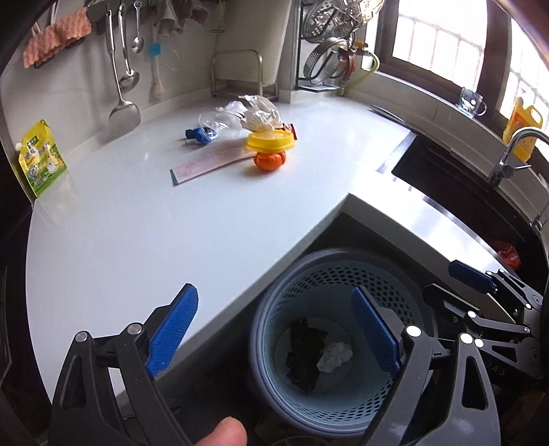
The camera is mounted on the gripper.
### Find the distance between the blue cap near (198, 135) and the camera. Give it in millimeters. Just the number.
339

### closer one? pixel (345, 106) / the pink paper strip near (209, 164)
pink paper strip near (209, 164)

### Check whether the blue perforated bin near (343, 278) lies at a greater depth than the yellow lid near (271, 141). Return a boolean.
True

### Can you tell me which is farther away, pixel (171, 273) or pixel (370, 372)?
pixel (370, 372)

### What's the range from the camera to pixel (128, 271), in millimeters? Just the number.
185

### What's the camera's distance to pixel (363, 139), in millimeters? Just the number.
407

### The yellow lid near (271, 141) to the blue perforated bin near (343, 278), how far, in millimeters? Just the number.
250

